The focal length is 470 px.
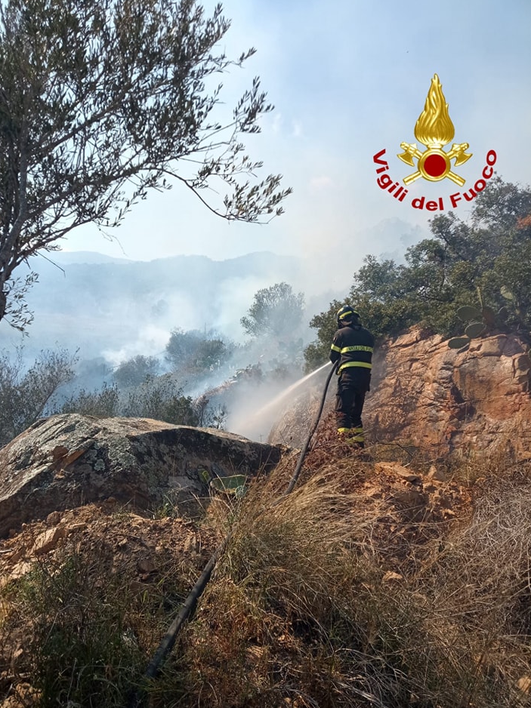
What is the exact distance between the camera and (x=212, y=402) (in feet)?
86.4

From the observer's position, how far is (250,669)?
2.48 meters

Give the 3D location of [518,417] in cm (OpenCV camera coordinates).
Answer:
(430, 107, 802)

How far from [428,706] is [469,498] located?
9.35ft

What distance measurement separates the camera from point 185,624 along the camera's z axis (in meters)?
2.66

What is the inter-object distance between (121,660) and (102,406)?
12.7m

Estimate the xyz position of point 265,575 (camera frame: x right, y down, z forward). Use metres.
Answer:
(0.00, 1.38, 2.92)

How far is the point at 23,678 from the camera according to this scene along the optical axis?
7.48 feet

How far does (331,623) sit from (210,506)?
4.76ft

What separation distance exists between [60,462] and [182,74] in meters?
4.18

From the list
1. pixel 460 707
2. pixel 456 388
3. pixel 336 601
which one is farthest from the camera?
pixel 456 388

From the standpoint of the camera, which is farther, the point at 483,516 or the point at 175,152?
the point at 175,152

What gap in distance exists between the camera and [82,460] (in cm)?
472

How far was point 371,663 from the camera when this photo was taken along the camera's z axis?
8.35ft

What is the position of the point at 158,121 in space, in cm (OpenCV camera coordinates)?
(-110, -237, 482)

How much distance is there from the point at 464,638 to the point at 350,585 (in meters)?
0.73

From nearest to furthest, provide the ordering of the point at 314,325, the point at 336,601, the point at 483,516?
the point at 336,601
the point at 483,516
the point at 314,325

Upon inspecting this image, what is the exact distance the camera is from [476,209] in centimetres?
1953

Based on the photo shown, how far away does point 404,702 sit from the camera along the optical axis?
2.47 meters

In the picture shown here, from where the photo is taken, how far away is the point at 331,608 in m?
2.86

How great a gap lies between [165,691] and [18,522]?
2.64m

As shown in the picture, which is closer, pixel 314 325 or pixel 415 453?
pixel 415 453
